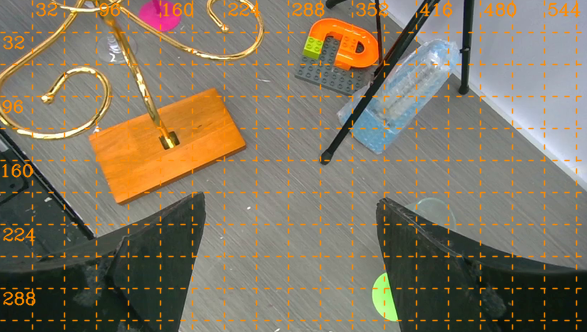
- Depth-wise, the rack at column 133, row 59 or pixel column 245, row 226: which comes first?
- the rack at column 133, row 59
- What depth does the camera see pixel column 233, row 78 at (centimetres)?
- roughly 56.9 centimetres
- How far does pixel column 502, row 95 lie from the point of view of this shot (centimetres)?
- roughly 64.3 centimetres
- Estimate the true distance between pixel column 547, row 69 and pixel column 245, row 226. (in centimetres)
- roughly 60.8 centimetres
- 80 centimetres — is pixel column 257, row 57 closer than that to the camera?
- yes
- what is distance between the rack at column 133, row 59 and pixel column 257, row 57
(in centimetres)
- roughly 33.1 centimetres
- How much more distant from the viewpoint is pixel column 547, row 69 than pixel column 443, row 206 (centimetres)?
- roughly 12.5 centimetres
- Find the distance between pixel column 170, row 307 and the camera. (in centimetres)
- roughly 11.1 centimetres
